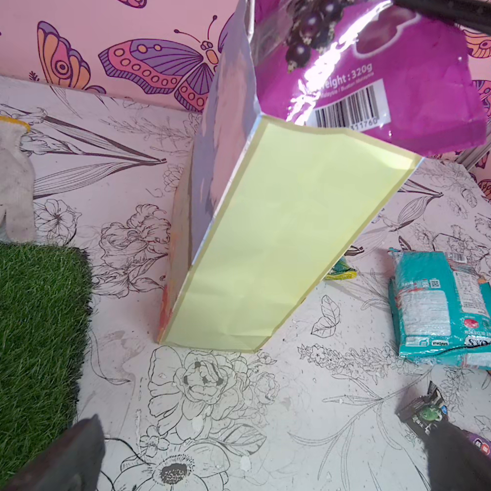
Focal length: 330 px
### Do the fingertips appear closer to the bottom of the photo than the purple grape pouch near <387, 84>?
Yes.

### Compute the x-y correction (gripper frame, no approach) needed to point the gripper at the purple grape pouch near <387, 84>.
2.8 in right, 3.3 in up.

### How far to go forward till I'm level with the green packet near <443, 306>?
About 12.0 in.

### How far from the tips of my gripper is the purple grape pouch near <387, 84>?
About 7.0 in.

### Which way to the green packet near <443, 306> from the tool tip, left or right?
Right.

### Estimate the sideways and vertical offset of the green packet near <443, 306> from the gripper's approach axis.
9.9 in right, 6.9 in down.

